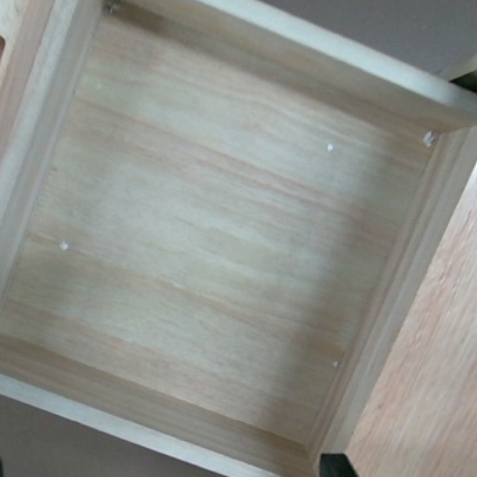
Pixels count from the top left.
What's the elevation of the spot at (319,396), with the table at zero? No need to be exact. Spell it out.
twenty-one centimetres

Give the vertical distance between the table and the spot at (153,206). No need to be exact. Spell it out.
twenty centimetres

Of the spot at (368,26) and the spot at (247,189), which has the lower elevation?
the spot at (368,26)

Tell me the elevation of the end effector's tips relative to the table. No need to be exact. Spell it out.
forty-five centimetres

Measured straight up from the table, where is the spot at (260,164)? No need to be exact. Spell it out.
twenty centimetres

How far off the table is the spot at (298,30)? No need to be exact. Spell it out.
twenty-six centimetres

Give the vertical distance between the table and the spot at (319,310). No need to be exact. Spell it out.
twenty-one centimetres

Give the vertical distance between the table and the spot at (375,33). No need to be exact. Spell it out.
zero centimetres

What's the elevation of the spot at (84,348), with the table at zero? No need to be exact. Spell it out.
twenty-one centimetres

